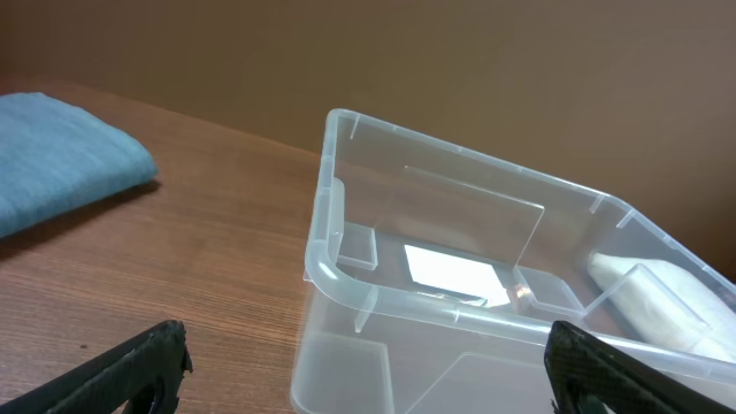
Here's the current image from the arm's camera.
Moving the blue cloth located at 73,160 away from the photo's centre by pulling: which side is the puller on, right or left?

left

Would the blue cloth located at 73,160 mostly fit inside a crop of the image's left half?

yes

